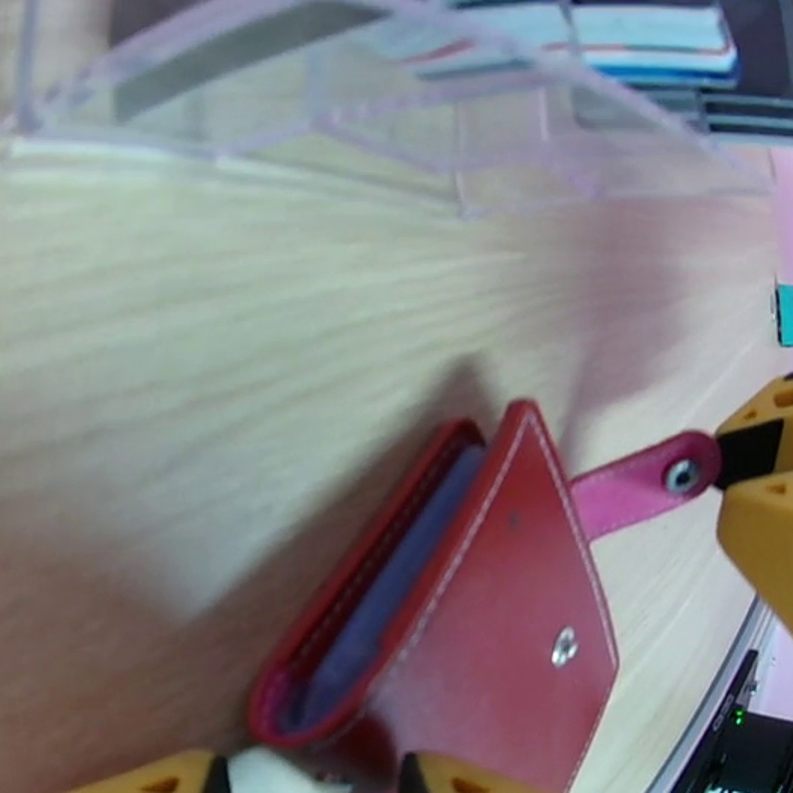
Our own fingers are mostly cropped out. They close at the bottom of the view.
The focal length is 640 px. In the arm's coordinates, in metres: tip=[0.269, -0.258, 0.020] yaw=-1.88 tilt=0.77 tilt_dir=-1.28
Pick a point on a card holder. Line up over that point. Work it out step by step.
Card holder: pixel (457, 635)
Going straight down, the gripper lands at: (319, 775)
Error right in the image ≈ 0.027 m
Error up in the image ≈ 0.018 m
Image right, in the arm's axes = (cos(yaw), sin(yaw)) = (cos(-1.88), sin(-1.88)) = (-0.304, -0.953)
Image up, in the arm's axes = (-sin(yaw), cos(yaw)) = (0.953, -0.304)
Move = error right × image right + error up × image up = 0.027 × (-0.304, -0.953) + 0.018 × (0.953, -0.304) = (0.009, -0.031) m
New position = tip + move = (0.269, -0.258) + (0.009, -0.031) = (0.278, -0.289) m
Distance to move = √(0.009² + (-0.031)²) = 0.032 m
Lined up before the move (within 0.02 m)? 0.032 ≥ 0.02, so no
